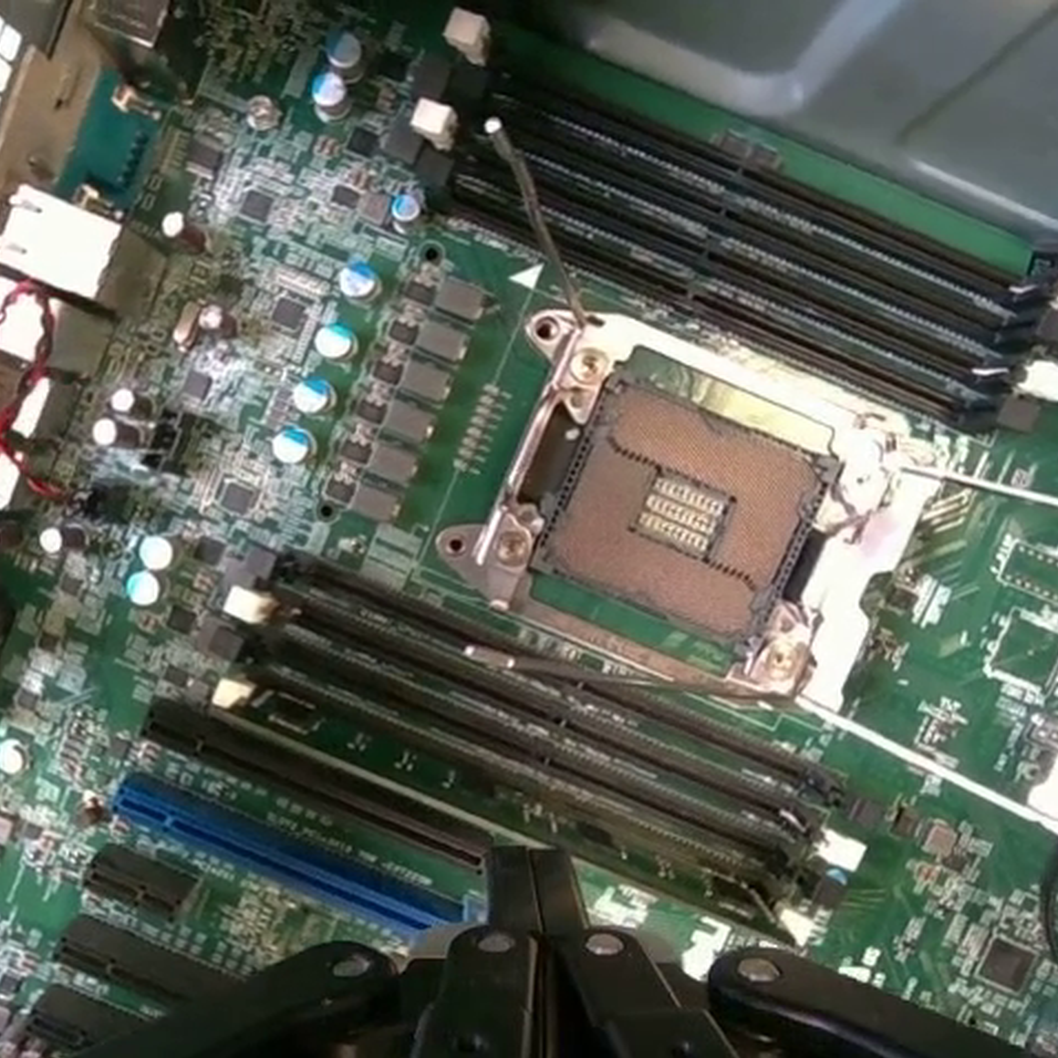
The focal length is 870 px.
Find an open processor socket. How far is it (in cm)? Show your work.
Pixel: (680, 499)
Opposite edges: (523, 441), (871, 578)
Size in the image = √((871 − 523)² + (578 − 441)²) = 374 px
True size ≈ 8.6 cm
Distance = focal length × true size / size in the image = 870 × 8.6 / 374 = 20.0 cm
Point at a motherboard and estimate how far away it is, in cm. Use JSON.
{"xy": [304, 333], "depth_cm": 21.1}
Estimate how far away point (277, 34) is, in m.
0.207
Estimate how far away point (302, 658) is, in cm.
21.0
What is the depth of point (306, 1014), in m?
0.091
